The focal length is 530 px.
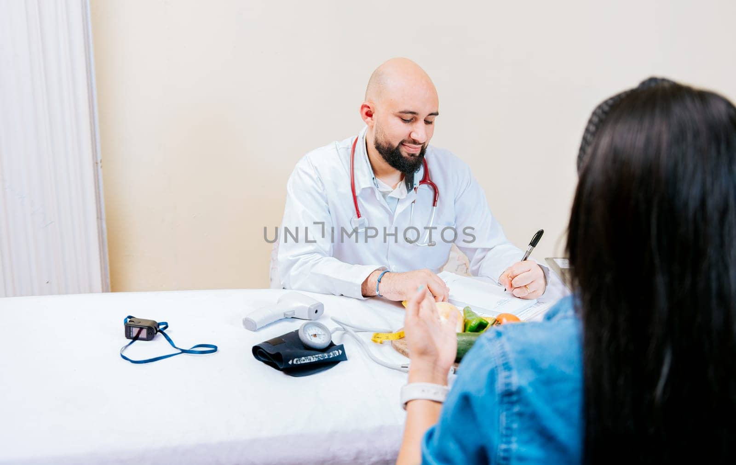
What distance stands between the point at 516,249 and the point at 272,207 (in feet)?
4.29

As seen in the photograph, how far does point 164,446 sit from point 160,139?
6.17 ft

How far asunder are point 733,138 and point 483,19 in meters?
2.40

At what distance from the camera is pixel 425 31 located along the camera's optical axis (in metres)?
2.68

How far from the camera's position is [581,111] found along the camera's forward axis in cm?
297

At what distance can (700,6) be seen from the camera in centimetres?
290

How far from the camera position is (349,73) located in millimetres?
2641

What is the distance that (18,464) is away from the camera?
887 mm

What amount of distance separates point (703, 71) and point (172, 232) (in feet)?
9.99

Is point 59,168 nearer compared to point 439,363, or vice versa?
point 439,363

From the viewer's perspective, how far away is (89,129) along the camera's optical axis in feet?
7.59

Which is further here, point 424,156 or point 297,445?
point 424,156

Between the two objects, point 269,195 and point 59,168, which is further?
point 269,195

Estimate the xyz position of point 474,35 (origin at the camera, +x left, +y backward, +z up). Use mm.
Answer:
(-550, -2750, 1024)

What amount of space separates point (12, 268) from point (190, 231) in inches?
30.3

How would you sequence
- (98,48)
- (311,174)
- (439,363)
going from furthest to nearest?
(98,48) > (311,174) > (439,363)

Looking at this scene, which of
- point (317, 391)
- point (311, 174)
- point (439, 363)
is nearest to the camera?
point (439, 363)

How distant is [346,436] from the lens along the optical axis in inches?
39.6

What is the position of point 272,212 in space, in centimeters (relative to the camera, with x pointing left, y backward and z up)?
(50, -275, 10)

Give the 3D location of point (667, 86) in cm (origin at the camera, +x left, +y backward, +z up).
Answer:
(-34, -60, 17)

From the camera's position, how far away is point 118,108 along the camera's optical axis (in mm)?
2436

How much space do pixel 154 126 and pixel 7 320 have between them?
1.35 metres

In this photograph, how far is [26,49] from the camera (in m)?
2.14
